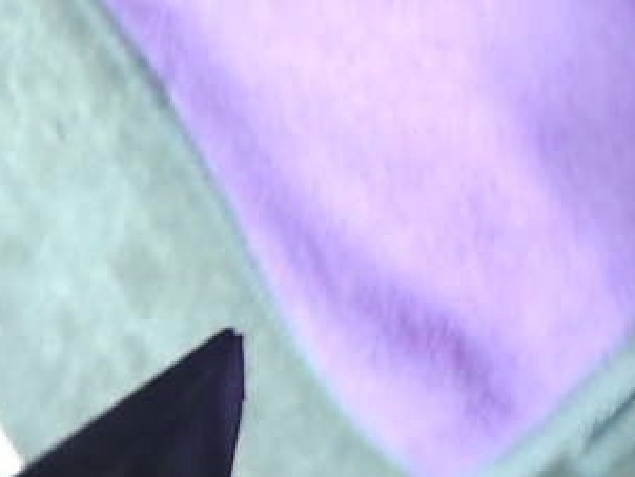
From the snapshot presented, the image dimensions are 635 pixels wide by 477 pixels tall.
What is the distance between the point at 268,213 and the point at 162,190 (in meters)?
0.065

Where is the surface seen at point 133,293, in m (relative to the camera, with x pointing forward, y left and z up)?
(0.274, 0.050, -0.014)

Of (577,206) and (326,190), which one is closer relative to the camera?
(577,206)

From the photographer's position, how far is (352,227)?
177mm

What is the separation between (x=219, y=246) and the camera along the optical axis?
0.236 meters

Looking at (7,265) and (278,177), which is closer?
(278,177)

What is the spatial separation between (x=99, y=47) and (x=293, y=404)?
0.337 feet

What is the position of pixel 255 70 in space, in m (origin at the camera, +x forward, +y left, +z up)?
(0.191, 0.013, 0.034)

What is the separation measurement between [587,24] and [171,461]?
2.95 inches

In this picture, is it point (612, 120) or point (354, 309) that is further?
point (354, 309)

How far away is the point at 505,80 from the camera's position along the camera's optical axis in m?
0.142

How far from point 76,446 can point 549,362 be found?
7.5cm

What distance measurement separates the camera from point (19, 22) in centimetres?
27.8

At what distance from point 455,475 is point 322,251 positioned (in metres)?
0.047

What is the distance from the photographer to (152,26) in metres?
0.207

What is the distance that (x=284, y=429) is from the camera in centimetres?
23.8

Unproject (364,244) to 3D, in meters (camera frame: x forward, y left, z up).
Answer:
(0.175, -0.009, -0.001)

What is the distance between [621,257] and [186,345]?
0.506 ft

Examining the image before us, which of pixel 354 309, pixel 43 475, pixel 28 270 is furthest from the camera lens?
pixel 28 270

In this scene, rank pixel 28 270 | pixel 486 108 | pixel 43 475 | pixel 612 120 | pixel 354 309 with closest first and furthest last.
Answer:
pixel 43 475
pixel 612 120
pixel 486 108
pixel 354 309
pixel 28 270

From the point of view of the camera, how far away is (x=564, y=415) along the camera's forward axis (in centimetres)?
14.6

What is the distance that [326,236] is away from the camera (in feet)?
0.595

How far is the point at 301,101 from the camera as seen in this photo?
7.23 inches
